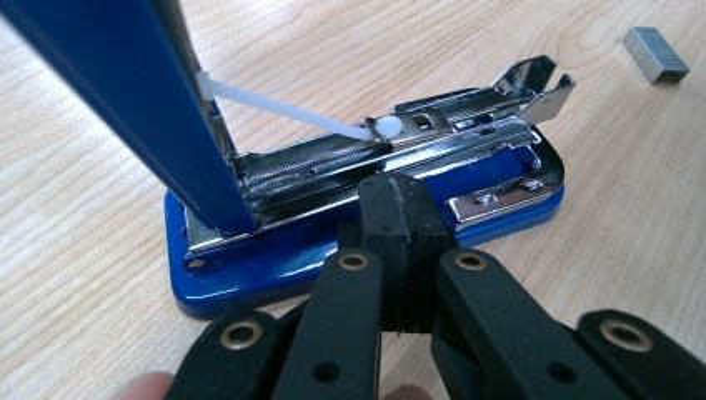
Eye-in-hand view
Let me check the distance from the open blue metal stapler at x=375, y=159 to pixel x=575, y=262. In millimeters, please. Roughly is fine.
76
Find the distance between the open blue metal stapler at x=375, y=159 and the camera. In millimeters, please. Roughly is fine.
104
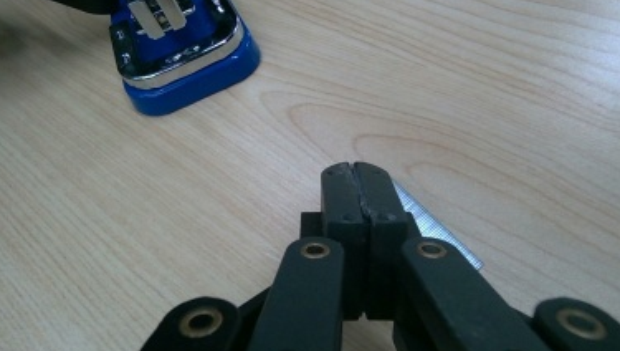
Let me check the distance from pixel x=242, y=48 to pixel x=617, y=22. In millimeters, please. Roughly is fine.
150
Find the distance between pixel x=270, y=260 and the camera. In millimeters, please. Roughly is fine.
111
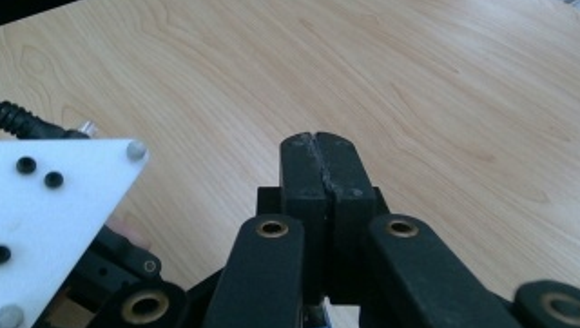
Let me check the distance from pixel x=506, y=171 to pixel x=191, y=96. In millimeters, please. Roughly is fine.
239
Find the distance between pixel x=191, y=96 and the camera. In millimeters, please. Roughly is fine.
311
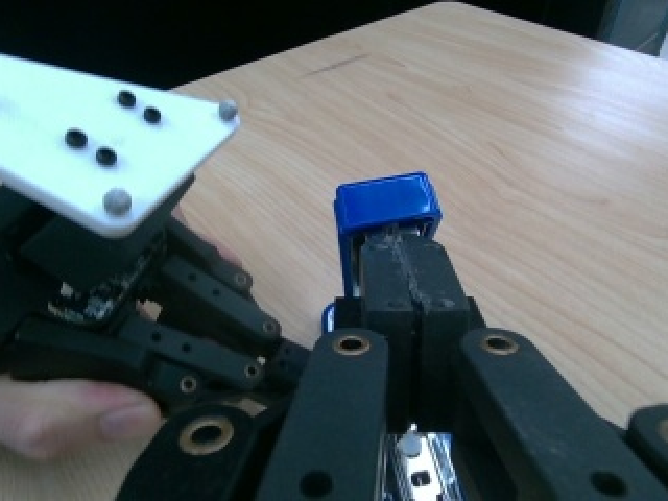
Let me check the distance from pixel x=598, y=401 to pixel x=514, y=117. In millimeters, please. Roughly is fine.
252
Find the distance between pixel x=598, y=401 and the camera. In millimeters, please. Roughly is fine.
192
